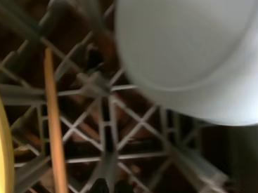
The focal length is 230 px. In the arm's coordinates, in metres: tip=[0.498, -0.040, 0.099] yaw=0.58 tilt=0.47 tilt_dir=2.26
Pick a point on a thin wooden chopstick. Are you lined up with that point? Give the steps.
Thin wooden chopstick: at (53, 144)
Where the gripper would land: (115, 152)
Error right in the image ≈ -0.049 m
Error up in the image ≈ 0.006 m
Image right, in the arm's axes = (cos(yaw), sin(yaw)) = (cos(0.58), sin(0.58)) = (0.836, 0.548)
Image up, in the arm's axes = (-sin(yaw), cos(yaw)) = (-0.548, 0.836)
Move = error right * image right + error up * image up = -0.049 * (0.836, 0.548) + 0.006 * (-0.548, 0.836) = (-0.044, -0.022) m
New position = tip + move = (0.498, -0.040) + (-0.044, -0.022) = (0.454, -0.062) m
Length of the move = sqrt((-0.044)^2 + (-0.022)^2) = 0.049 m
Lined up (within 0.02 m)? 0.049 >= 0.02, so no
